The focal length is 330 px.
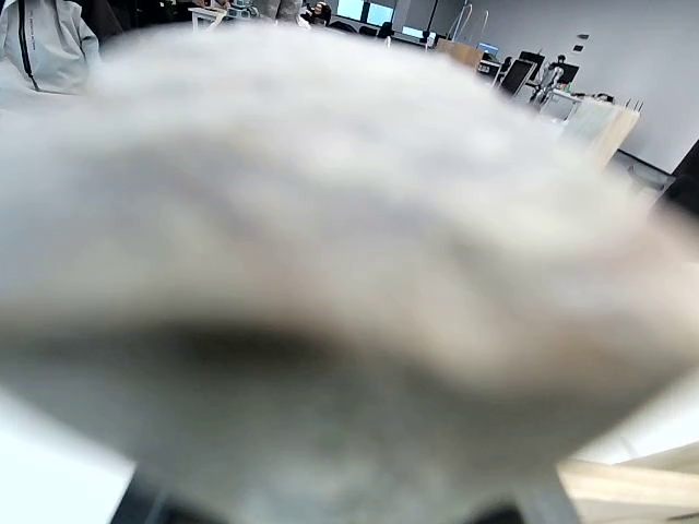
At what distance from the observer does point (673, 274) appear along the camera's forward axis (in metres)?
0.06

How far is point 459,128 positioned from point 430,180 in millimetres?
21

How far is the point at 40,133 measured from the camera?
0.214 feet

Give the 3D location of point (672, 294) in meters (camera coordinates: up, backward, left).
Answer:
(-0.004, -0.062, -0.061)

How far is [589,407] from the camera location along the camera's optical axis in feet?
0.20

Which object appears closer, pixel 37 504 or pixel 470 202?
pixel 470 202

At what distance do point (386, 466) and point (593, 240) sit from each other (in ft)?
0.20

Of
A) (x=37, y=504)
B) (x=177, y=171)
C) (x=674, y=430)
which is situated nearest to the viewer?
(x=177, y=171)

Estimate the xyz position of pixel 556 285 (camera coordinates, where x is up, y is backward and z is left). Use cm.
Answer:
(-0.3, -6.0, -3.8)

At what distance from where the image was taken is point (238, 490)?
68mm

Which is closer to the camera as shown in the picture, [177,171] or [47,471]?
[177,171]

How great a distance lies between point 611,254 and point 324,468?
7.0 cm

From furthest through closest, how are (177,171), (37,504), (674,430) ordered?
(674,430) → (37,504) → (177,171)

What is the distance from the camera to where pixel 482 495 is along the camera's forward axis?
0.232 feet

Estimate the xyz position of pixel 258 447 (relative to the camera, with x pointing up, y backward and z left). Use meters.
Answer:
(-0.034, -0.064, 0.017)

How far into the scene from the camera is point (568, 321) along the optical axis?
0.194 feet

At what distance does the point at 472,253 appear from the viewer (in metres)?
0.06

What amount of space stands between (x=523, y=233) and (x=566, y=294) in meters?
0.01

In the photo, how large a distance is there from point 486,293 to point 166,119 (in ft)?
0.23

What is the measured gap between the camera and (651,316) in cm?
6.1

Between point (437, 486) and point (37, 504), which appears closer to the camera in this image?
point (437, 486)

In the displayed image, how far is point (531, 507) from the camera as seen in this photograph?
7.0 centimetres

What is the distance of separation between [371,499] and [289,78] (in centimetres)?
9.8
